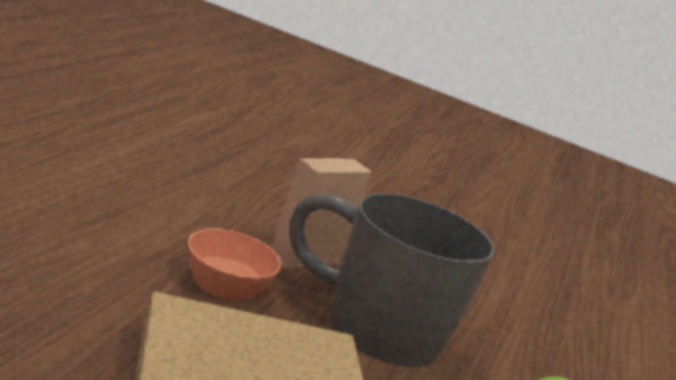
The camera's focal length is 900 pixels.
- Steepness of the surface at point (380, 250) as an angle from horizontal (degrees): 89
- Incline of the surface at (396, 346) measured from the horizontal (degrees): 82
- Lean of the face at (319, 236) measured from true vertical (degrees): 0
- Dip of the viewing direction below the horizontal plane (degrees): 20
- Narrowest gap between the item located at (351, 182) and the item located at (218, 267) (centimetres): 2.5
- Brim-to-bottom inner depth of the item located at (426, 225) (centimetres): 7.3
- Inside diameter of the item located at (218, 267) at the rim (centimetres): 5.7
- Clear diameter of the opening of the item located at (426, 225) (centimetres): 8.2
